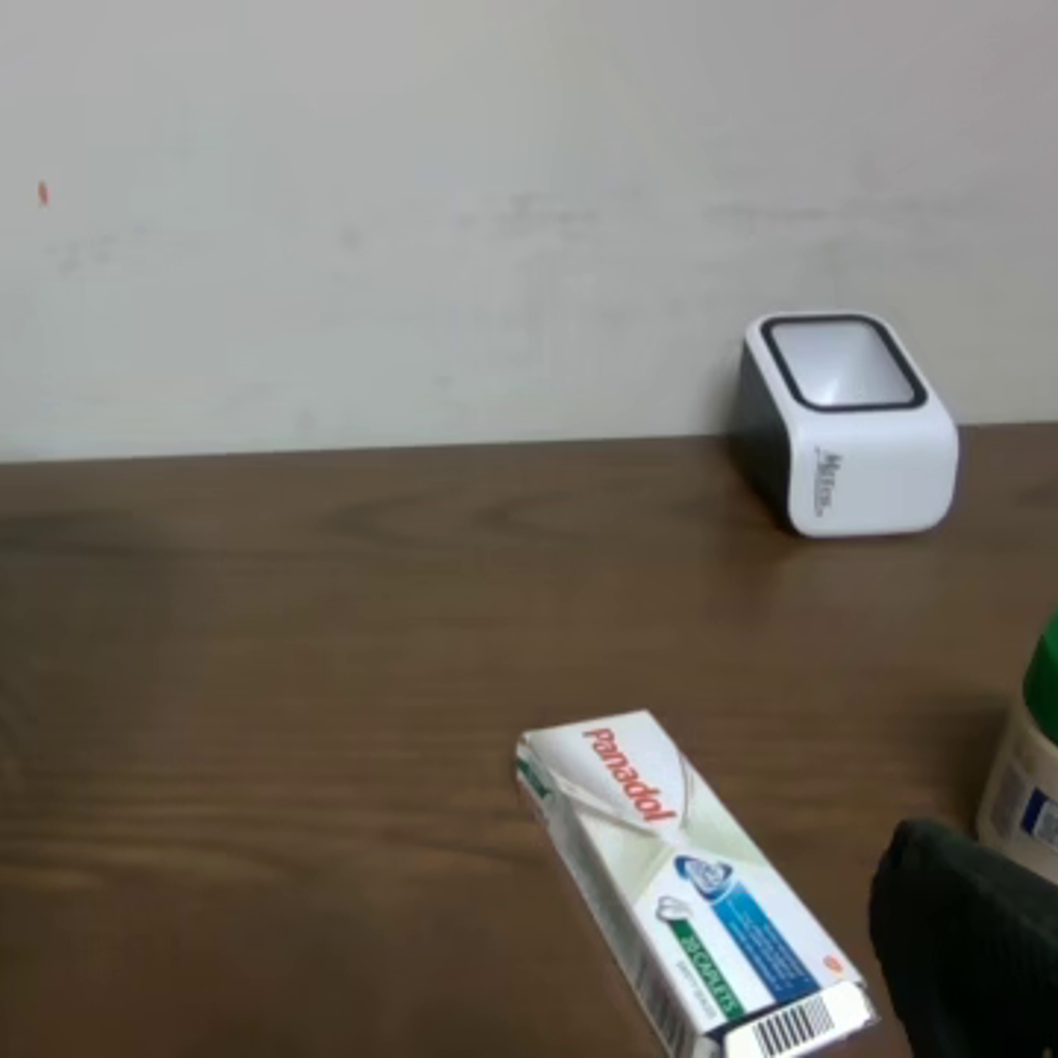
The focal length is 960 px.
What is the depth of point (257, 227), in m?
0.567
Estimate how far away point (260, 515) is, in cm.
55.3
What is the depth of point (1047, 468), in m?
0.572
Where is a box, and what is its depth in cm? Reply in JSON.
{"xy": [745, 980], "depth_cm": 25.0}
